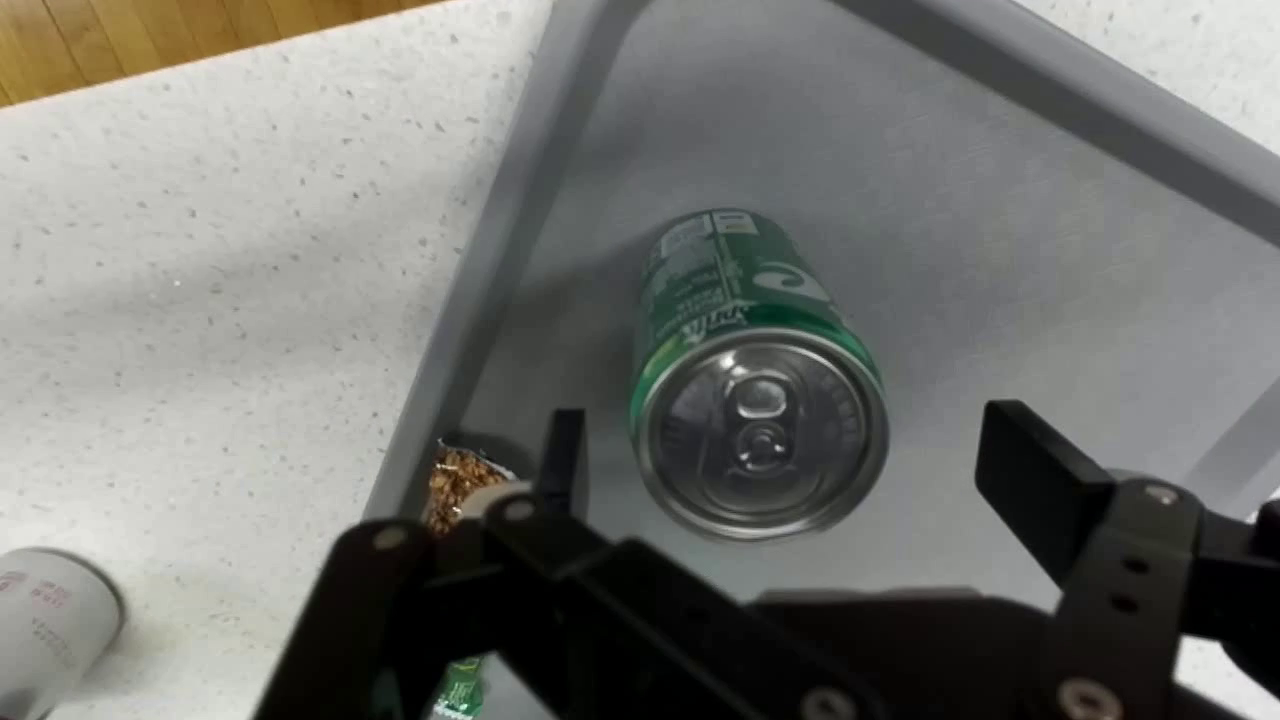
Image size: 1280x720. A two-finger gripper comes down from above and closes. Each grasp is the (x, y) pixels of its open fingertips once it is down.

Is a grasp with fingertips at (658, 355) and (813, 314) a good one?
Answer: No

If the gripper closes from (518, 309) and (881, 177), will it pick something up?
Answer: No

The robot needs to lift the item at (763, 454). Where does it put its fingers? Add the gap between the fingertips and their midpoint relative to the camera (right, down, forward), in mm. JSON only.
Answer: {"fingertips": [[595, 415], [899, 337]], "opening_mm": 77, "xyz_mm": [24, 6, 181]}

